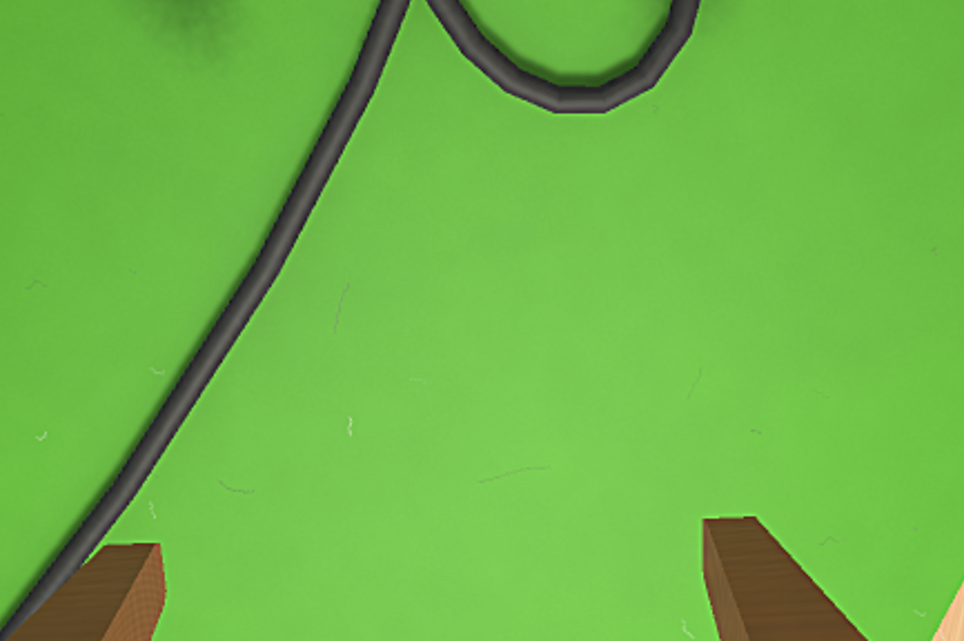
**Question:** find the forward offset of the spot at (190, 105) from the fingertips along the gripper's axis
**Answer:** ~9 cm

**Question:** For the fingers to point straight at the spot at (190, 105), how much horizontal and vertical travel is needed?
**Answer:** 5 cm to the left and 4 cm up

